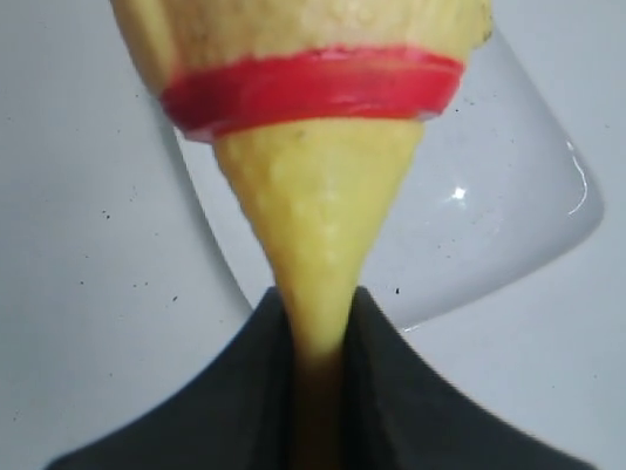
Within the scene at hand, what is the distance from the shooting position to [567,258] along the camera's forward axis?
0.37 meters

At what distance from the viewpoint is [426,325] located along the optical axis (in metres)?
0.34

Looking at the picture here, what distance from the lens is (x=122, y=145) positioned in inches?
13.95

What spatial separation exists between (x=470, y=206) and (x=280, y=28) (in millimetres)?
304

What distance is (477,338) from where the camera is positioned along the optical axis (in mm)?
346

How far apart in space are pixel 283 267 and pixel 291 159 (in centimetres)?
1.9

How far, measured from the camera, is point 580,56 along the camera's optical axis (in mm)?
423

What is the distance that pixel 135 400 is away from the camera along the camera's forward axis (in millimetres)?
310

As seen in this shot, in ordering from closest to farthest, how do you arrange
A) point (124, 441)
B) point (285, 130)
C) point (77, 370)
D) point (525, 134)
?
point (124, 441) → point (285, 130) → point (77, 370) → point (525, 134)

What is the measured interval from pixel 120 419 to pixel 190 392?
0.26m

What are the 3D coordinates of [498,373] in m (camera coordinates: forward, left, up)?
(0.341, -0.107, -0.079)

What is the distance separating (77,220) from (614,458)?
0.33 m

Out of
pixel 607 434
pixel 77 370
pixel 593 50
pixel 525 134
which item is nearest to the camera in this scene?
pixel 77 370

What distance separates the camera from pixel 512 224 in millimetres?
370

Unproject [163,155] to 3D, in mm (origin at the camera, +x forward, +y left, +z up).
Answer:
(356, 93, 50)

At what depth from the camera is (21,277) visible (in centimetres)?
32.2

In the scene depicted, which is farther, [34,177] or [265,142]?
[34,177]

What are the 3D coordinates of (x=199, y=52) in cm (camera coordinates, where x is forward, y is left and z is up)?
(8.9, 1.8, 2.9)

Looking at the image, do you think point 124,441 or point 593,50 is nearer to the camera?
point 124,441

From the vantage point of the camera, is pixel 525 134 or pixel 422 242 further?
pixel 525 134

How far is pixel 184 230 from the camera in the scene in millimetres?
342

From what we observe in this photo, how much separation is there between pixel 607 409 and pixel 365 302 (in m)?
0.30

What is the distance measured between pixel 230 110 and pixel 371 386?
0.05 meters
